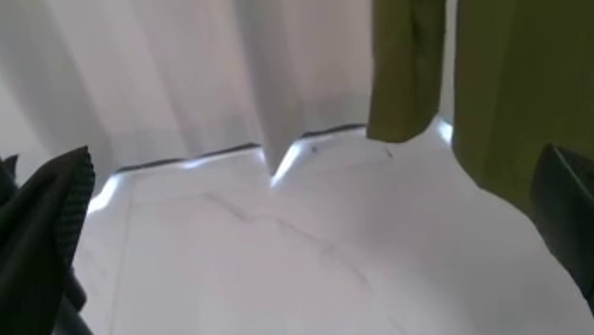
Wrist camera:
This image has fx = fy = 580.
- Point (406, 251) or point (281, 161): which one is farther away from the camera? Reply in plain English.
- The farther one is point (281, 161).
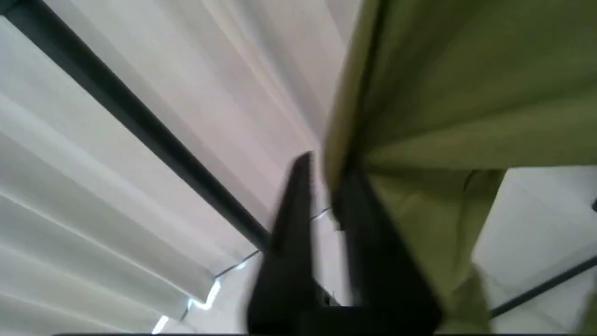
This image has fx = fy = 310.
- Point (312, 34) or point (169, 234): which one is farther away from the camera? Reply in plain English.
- The farther one is point (169, 234).
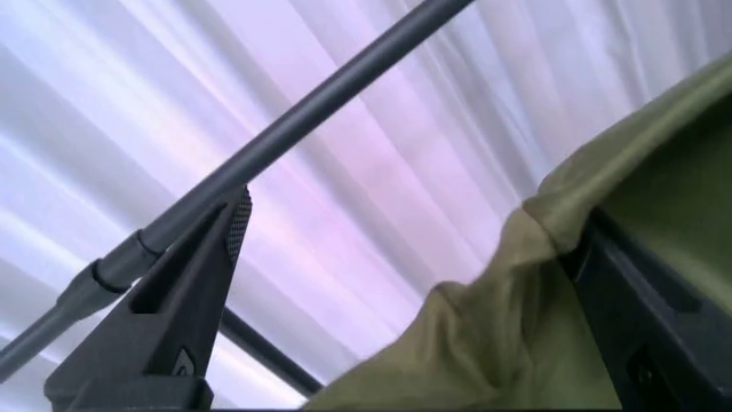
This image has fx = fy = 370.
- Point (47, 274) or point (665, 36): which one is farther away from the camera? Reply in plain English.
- The farther one is point (665, 36).
